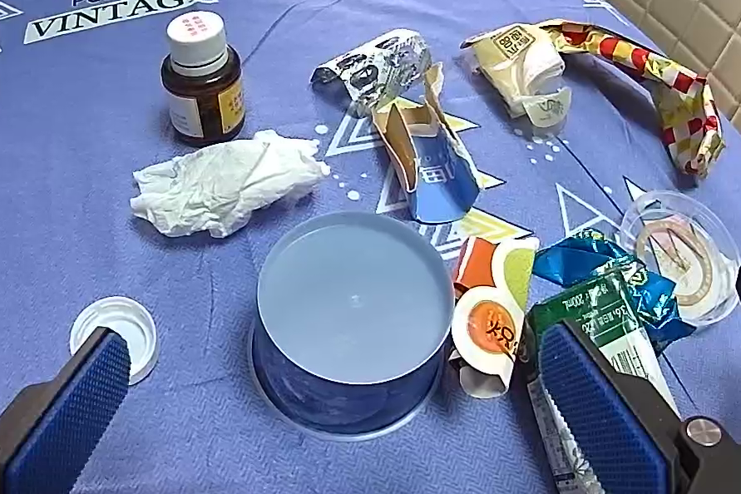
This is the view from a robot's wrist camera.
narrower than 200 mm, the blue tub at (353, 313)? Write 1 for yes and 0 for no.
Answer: 1
